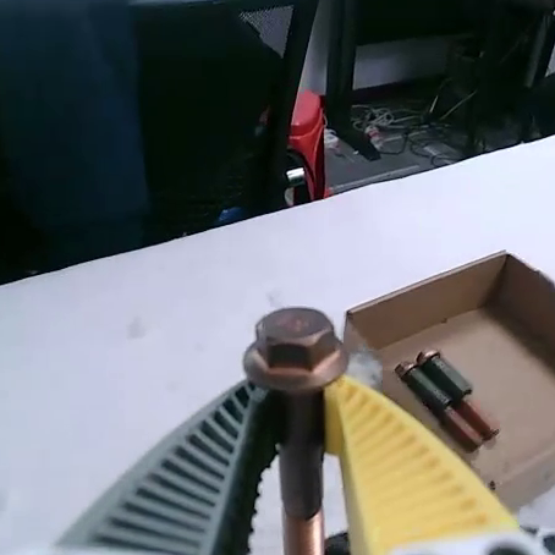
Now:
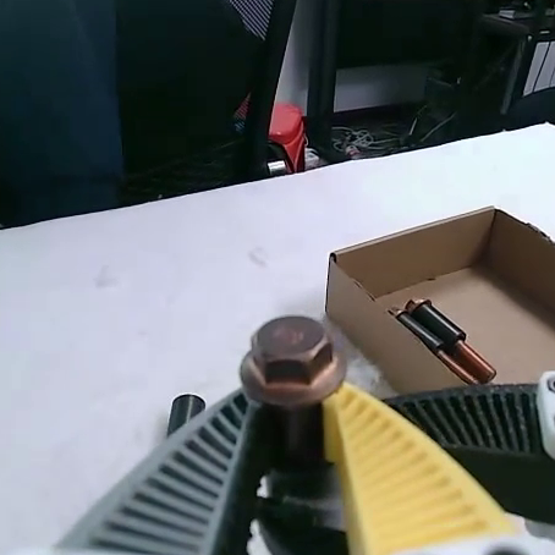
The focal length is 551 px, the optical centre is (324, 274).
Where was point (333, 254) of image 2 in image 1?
[348, 312]
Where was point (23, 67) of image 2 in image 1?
[49, 117]
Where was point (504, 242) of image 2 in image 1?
[514, 286]
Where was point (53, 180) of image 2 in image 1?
[81, 218]
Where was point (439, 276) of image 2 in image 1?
[451, 318]
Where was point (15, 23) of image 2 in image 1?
[39, 77]
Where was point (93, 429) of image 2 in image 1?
hidden
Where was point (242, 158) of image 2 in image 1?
[261, 171]
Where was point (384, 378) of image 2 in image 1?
hidden
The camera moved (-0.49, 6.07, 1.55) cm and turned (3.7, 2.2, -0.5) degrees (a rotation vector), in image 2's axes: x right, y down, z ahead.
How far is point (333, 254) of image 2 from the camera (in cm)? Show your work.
In image 1: (348, 312)
Lens distortion: small
Without the rotation = (348, 312) rotated by (-3.7, -2.2, 0.5) degrees = (326, 348)
Parallax in y = 348 - 254 = 94 px
Pixels from centre = 348 - 274 = 74 px
Depth = (focal length * move down - pixels from centre * move ahead) / parallax = (551 * 6.07 - 74 * 1.55) / 94 = (3344.57 - 114.7) / 94 = 3229.87 / 94 = 34.4 cm
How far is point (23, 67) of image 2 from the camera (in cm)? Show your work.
In image 1: (49, 117)
Lens distortion: small
Without the rotation = (49, 117) rotated by (-3.7, -2.2, 0.5) degrees = (28, 150)
Parallax in y = 150 - 67 = 83 px
Pixels from centre = 150 - 274 = -124 px
Depth = (focal length * move down - pixels from centre * move ahead) / parallax = (551 * 6.07 - (-124) * 1.55) / 83 = (3344.57 - (-192.2)) / 83 = 3536.77 / 83 = 42.6 cm
